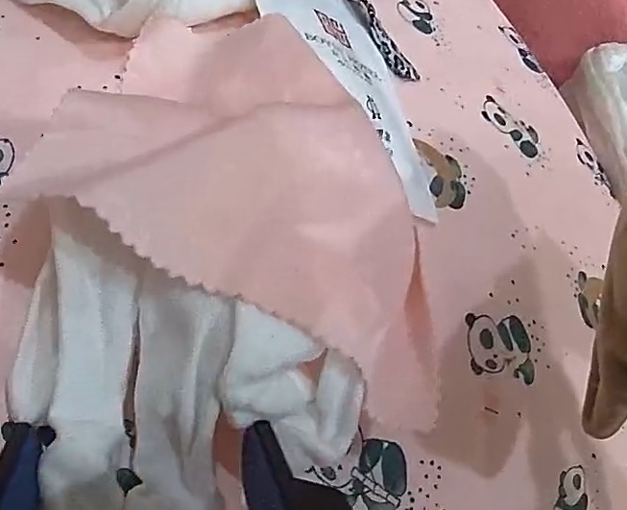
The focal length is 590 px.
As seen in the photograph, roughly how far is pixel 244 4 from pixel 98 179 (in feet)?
0.389

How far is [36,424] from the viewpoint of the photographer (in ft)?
0.357

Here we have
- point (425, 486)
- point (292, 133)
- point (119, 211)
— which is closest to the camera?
point (119, 211)

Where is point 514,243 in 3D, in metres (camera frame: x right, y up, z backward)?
(0.079, 0.005, -0.221)

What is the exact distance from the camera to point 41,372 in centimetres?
11.2

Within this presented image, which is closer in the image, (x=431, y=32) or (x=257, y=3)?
(x=257, y=3)

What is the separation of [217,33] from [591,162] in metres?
0.208

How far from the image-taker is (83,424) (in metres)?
0.110

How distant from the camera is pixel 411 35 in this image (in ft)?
0.846

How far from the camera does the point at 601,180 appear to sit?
28.8 centimetres

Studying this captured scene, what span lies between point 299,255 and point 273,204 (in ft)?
0.039

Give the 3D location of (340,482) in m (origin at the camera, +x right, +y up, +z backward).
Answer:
(0.009, -0.057, -0.143)

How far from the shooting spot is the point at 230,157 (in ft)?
0.394

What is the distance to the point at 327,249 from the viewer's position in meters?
0.126

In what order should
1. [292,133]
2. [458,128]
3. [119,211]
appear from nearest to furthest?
[119,211]
[292,133]
[458,128]

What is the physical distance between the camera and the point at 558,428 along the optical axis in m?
0.192

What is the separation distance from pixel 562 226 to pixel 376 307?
0.151 m

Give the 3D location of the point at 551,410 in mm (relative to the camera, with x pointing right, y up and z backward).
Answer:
(87, -52, -194)

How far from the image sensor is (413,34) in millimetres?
259

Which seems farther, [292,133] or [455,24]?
[455,24]

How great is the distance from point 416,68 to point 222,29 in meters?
0.090

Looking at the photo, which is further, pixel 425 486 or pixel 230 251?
pixel 425 486

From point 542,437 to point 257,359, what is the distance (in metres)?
0.122
